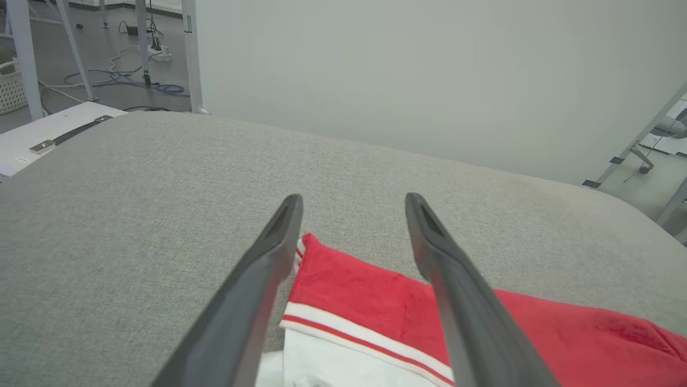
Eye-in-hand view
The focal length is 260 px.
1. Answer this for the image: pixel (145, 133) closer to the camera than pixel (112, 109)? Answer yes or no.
Yes
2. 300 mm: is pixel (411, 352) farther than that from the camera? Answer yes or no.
No
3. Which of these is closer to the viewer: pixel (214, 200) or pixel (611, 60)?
pixel (214, 200)
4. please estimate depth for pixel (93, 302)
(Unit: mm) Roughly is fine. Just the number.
180
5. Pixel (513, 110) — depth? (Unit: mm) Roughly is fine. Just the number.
663
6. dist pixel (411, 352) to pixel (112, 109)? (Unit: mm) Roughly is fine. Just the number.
970
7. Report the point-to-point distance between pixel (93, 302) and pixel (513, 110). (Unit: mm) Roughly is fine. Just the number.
833
